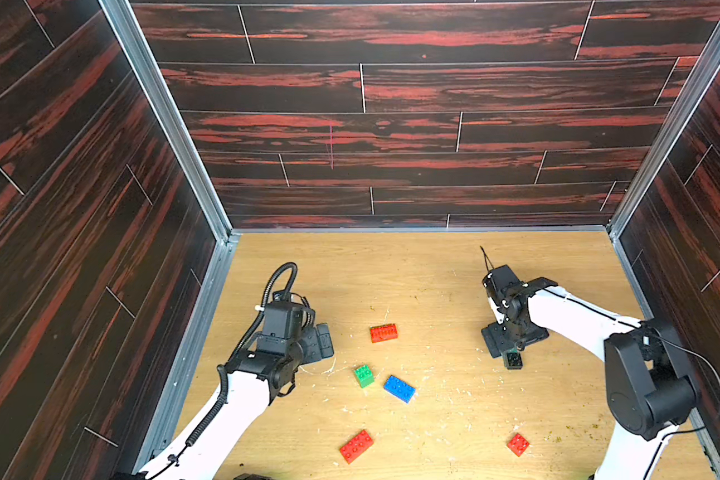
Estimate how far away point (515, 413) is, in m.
0.886
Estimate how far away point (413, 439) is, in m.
0.853
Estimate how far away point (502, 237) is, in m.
1.211
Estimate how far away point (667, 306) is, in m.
1.021
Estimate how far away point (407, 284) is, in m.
1.108
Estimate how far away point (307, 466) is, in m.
0.817
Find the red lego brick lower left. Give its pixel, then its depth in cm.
(355, 448), 82.2 cm
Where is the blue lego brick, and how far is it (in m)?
(405, 392), 0.894 m
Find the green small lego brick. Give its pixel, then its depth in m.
(365, 376), 0.898 m
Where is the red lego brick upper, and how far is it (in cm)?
(378, 333), 98.6 cm
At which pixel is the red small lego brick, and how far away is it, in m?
(517, 444), 0.826 m
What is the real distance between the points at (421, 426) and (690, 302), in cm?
68.1
